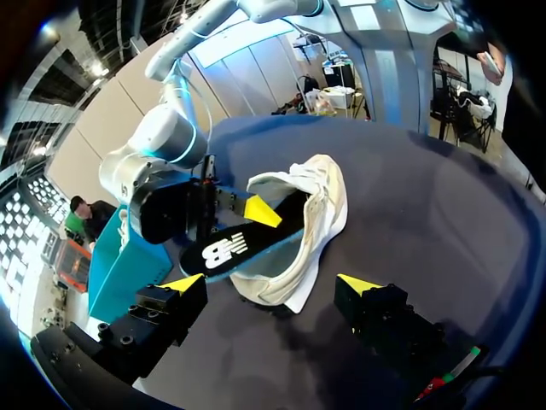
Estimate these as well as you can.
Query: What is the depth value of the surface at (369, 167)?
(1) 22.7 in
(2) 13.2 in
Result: 2
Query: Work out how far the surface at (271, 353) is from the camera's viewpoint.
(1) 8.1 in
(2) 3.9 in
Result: 1
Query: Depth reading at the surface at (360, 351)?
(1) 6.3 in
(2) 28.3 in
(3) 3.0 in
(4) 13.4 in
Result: 1
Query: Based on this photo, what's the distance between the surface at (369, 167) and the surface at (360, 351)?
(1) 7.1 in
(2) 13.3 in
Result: 2
